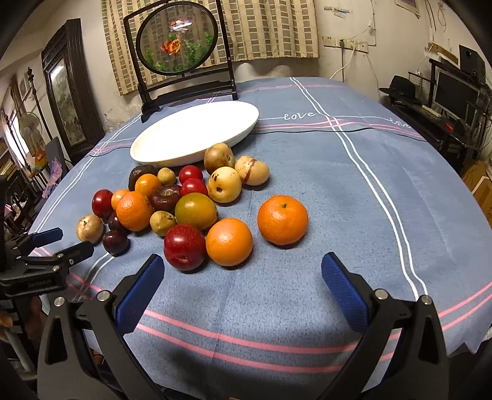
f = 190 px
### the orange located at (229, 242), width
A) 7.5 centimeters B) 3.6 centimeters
B

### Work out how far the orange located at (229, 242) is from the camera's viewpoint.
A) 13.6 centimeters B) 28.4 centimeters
A

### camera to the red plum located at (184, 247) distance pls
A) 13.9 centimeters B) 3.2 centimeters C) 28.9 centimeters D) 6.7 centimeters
A

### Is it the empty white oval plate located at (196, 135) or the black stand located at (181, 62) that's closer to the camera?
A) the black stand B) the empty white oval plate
B

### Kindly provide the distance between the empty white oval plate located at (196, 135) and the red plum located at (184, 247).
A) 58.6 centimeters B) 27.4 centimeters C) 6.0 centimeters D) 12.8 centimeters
B

